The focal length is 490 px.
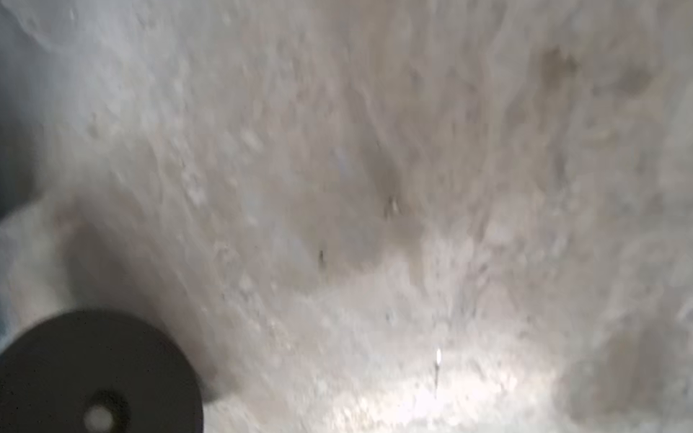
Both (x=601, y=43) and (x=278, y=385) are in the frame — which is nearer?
(x=601, y=43)

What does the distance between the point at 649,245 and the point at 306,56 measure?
0.264ft

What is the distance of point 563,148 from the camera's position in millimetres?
96

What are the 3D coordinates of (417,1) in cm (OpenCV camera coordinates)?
(1.4, -3.9, 10.0)

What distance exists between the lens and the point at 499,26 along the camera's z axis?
0.312ft

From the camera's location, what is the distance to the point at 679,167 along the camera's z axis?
0.089 metres

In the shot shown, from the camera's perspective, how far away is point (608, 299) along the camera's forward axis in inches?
3.90

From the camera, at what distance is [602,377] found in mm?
103

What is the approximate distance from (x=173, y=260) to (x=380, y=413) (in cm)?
7.2

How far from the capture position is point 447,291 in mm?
112

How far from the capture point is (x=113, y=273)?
15.4 cm

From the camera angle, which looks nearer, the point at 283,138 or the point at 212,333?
the point at 283,138

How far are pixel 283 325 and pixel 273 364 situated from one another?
14 mm

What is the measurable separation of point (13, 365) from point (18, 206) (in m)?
0.064

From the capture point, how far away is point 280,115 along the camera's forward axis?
0.118 m

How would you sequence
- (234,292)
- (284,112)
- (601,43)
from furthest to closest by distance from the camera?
(234,292), (284,112), (601,43)

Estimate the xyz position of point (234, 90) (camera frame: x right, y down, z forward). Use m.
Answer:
(-0.027, -0.028, 0.121)

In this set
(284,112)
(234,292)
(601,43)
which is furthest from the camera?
(234,292)

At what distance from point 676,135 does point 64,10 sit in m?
0.146

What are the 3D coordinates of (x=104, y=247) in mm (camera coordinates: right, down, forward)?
(-75, 10, 152)

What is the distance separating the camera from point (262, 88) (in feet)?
0.387

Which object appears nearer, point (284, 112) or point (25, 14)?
point (284, 112)

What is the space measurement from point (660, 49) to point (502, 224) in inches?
1.58
